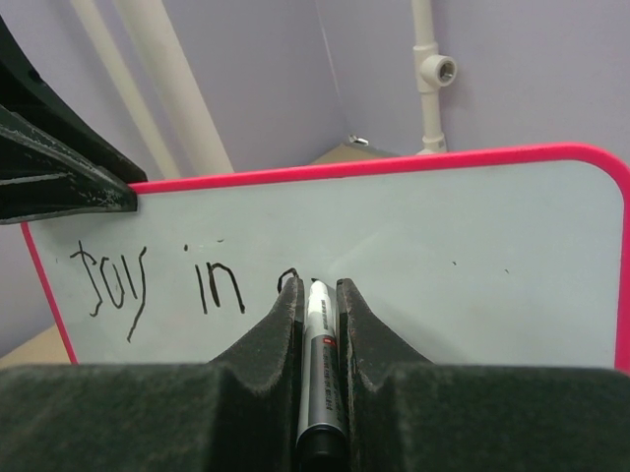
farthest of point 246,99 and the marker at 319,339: Point 246,99.
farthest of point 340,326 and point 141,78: Point 141,78.
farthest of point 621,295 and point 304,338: Point 621,295.
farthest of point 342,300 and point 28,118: Point 28,118.
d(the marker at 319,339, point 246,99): 682 millimeters.
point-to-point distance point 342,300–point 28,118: 204 millimeters.
